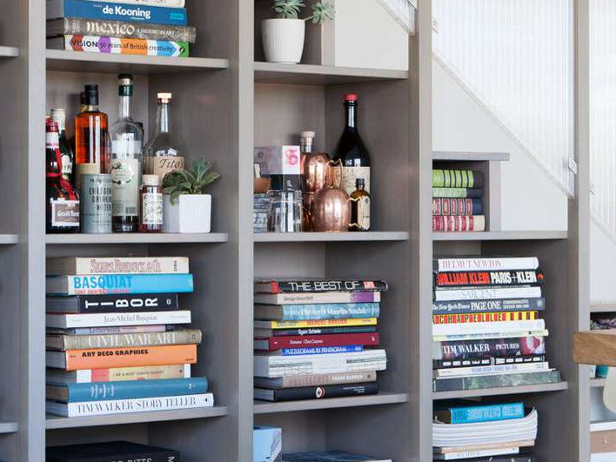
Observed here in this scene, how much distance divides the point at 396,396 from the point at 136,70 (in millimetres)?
996

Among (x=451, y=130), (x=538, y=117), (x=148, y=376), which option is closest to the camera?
(x=148, y=376)

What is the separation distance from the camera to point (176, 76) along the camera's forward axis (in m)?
3.59

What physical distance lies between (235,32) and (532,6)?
3.08 ft

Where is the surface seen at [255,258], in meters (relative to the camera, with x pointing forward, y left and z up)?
(3.86, 0.13, -0.07)

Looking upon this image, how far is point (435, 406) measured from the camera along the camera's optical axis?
12.8 feet

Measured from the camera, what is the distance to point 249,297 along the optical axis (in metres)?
3.43

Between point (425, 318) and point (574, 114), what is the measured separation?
75cm

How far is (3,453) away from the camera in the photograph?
10.4 feet

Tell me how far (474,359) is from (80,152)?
3.82ft

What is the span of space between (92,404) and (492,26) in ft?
4.73

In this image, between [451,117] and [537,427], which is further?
[451,117]

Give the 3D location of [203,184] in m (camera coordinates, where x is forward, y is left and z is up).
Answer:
(3.40, 0.23, 0.10)

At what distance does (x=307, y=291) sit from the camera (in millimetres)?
3601

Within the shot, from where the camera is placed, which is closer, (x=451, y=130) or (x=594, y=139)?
(x=594, y=139)

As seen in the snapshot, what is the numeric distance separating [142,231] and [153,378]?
0.32 m

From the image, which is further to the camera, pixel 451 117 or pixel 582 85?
pixel 451 117

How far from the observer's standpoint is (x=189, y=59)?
335 centimetres

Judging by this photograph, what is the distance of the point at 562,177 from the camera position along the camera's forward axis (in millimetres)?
4028

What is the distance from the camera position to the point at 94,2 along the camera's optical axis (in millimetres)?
3276

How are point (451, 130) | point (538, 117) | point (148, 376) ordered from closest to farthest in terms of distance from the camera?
1. point (148, 376)
2. point (538, 117)
3. point (451, 130)

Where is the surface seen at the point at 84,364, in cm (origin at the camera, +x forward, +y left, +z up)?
(324, 47, -28)

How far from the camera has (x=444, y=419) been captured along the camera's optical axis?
12.6ft
